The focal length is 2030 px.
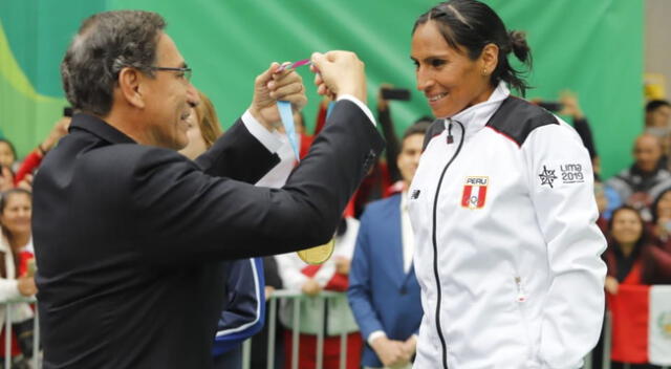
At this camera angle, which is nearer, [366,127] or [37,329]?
[366,127]

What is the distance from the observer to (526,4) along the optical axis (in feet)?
40.1

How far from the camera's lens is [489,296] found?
548 cm

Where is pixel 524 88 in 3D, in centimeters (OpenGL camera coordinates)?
(57, 29, -614)

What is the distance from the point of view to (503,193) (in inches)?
216

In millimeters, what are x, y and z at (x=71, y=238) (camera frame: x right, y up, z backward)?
(-508, -104, -3918)

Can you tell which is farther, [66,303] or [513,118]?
[513,118]

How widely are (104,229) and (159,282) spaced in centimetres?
17

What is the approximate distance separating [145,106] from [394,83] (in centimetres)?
769

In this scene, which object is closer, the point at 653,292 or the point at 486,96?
the point at 486,96

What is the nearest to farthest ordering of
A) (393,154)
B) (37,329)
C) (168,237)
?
1. (168,237)
2. (37,329)
3. (393,154)

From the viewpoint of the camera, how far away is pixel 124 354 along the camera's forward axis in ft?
12.8

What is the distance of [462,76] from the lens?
19.5 feet

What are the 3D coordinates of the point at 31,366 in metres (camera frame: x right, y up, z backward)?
(-1.43, -0.86, -9.59)

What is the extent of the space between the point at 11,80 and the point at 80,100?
8.75 meters

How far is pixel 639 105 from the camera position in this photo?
13273 mm

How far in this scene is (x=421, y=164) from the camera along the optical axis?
618 centimetres

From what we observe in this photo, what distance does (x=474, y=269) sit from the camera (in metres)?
5.55

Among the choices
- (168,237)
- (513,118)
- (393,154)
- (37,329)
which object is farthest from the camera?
(393,154)

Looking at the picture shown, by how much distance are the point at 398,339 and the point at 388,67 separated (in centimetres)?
267

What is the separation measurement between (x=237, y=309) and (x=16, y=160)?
5966 millimetres

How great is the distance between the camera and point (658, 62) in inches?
797

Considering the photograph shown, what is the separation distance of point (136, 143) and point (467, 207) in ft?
5.34
